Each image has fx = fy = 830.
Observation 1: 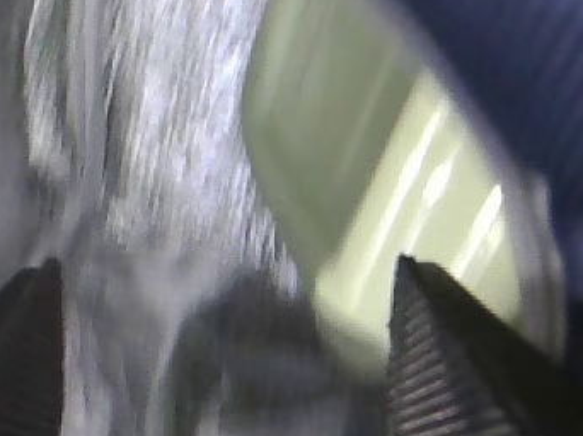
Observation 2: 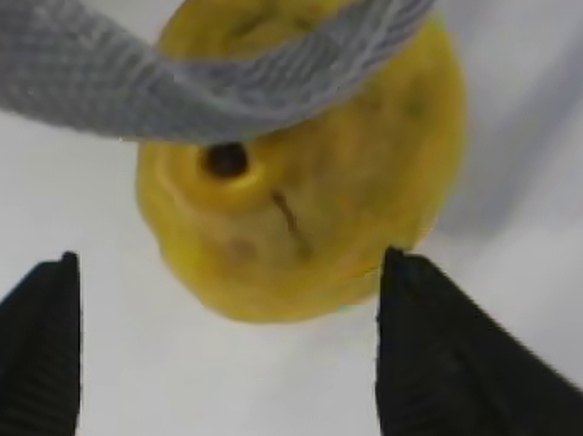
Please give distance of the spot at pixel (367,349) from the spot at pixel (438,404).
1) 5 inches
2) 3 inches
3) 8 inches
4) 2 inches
1) 5 inches
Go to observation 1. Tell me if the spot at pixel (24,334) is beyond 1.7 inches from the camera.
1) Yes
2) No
1) Yes
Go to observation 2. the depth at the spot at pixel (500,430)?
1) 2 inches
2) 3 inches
2) 3 inches
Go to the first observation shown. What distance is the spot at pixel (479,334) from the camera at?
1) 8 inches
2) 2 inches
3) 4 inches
3) 4 inches
